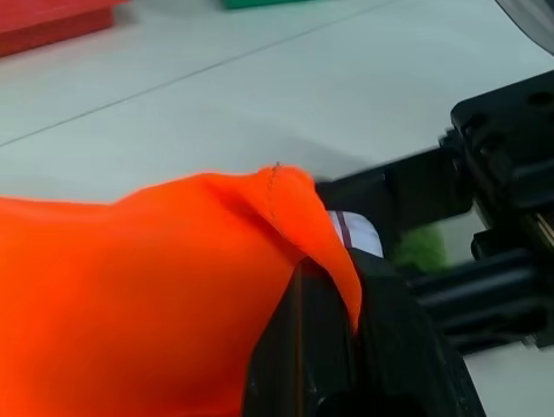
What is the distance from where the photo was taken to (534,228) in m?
0.101

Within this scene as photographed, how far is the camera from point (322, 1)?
0.452 metres

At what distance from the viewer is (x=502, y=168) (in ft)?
0.359

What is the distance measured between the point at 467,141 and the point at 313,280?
76 mm

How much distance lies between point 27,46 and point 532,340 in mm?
381

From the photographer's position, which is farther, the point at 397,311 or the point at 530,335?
the point at 530,335

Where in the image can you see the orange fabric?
(98,300)

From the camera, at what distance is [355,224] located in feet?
0.323

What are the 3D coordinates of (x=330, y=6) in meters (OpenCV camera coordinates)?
(0.052, -0.195, 0.451)

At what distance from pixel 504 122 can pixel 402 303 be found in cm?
7.4

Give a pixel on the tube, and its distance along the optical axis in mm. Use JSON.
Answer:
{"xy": [356, 230], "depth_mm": 97}

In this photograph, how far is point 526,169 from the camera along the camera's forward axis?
104 millimetres

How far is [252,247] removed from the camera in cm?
10.1

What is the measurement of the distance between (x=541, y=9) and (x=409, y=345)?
6.0 centimetres

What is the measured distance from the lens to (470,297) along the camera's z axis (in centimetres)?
9.9

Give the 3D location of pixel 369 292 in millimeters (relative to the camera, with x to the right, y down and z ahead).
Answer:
(14, 13, 72)

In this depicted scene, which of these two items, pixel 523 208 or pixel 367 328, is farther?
pixel 523 208

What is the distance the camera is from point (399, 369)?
0.198 ft

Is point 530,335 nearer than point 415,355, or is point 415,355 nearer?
point 415,355
